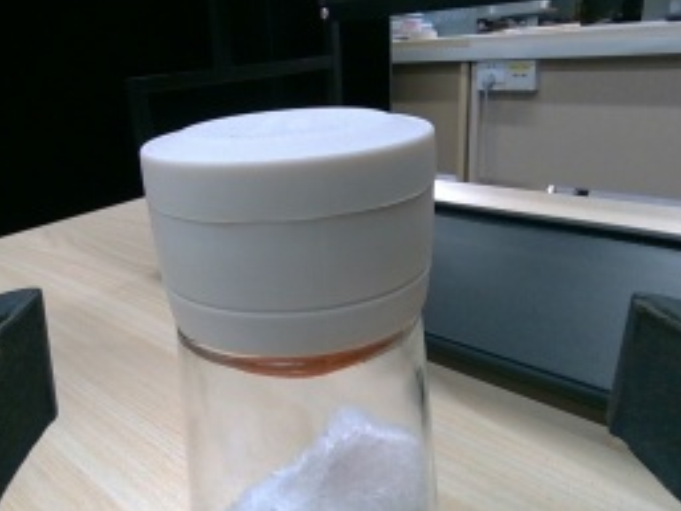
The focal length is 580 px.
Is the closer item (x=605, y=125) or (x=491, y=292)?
(x=491, y=292)

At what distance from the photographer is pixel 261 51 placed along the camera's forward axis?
154.5cm

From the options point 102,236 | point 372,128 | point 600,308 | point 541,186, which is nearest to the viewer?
point 372,128

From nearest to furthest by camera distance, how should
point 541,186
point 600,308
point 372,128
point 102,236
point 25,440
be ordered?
1. point 25,440
2. point 372,128
3. point 600,308
4. point 102,236
5. point 541,186

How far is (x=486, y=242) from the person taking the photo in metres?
0.456

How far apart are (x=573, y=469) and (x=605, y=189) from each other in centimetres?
160.0

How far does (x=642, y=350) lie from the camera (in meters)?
0.091

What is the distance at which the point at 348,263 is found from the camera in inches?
4.04

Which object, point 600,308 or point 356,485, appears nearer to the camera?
point 356,485

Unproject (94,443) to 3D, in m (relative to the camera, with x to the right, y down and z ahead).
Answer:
(-0.114, 0.087, 0.253)

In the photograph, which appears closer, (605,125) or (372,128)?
(372,128)

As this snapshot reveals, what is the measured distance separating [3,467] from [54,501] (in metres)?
0.173

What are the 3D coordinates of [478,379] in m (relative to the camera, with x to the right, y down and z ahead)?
(0.069, 0.063, 0.300)

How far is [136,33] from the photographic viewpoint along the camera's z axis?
143.6 centimetres

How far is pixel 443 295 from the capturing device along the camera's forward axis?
0.372 metres

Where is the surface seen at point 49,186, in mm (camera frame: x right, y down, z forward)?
(-714, -170, 1342)

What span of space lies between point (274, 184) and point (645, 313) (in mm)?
59

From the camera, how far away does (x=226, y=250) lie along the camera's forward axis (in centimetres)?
10.0

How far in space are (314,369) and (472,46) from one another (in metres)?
1.793

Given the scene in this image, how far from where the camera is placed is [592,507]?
21.9 cm

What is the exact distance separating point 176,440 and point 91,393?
6.9 centimetres

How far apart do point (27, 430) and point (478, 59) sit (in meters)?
1.823

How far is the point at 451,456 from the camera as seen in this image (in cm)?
24.5
